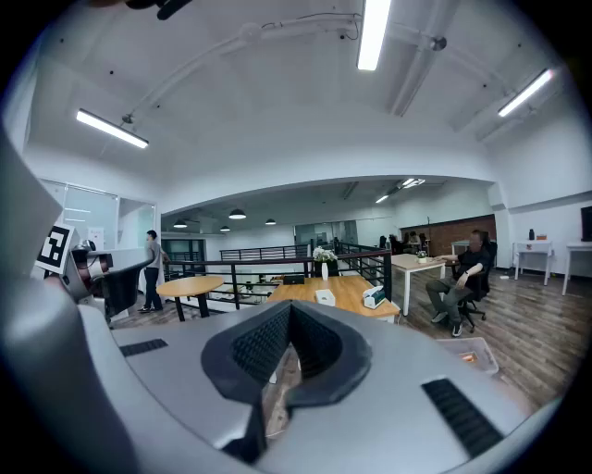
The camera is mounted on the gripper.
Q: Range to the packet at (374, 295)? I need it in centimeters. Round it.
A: 84 centimeters
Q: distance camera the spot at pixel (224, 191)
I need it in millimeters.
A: 2317 millimeters
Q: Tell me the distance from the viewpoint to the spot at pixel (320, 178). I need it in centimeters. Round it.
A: 203 centimeters
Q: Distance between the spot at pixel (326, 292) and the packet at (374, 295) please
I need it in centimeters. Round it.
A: 41 centimeters
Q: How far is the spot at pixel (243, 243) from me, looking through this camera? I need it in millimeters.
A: 7862 millimeters
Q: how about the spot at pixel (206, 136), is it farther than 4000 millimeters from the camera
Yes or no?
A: no
